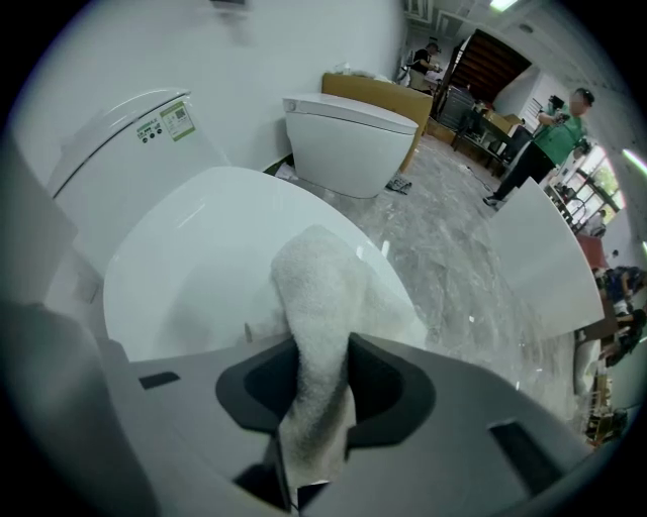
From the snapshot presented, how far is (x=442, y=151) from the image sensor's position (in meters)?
1.760

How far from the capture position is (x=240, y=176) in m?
0.214

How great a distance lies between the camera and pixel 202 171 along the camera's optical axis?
260 millimetres

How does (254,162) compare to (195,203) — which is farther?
(254,162)

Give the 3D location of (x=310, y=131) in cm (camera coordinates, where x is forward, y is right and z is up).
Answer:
(64.9, -8.0, 65.6)

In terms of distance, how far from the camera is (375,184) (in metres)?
0.796

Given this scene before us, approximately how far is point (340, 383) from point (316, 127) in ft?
2.980

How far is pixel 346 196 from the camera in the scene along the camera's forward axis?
90.4 cm

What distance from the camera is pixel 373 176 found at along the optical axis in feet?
2.424

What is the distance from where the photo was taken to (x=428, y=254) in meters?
0.737

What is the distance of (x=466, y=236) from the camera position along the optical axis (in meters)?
0.850

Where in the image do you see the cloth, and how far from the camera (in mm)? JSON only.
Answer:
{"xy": [320, 302], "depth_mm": 100}

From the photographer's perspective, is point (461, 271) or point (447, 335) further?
point (461, 271)

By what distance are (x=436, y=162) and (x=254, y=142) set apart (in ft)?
6.497

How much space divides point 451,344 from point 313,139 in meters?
1.199

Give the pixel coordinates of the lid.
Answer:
(192,251)

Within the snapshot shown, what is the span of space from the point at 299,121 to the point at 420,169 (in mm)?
1251

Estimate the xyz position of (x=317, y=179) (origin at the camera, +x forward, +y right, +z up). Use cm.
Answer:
(90.2, -5.4, 50.7)

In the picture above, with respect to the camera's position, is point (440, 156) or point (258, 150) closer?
point (258, 150)
